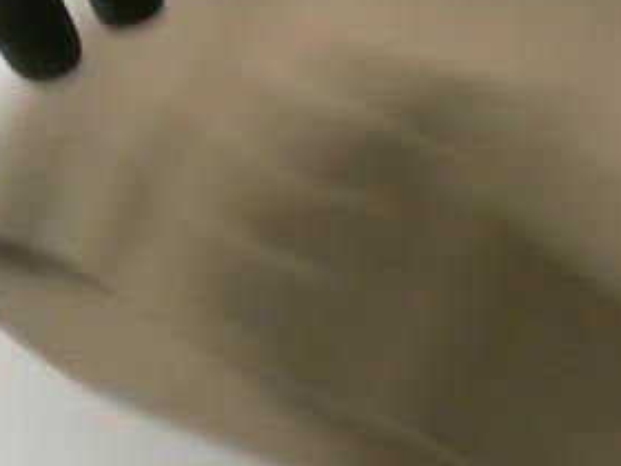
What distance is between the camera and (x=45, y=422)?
0.795 feet

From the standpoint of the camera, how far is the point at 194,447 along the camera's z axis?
0.214 meters

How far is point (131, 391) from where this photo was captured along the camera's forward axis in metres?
0.231

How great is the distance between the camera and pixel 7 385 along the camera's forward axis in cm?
25.6
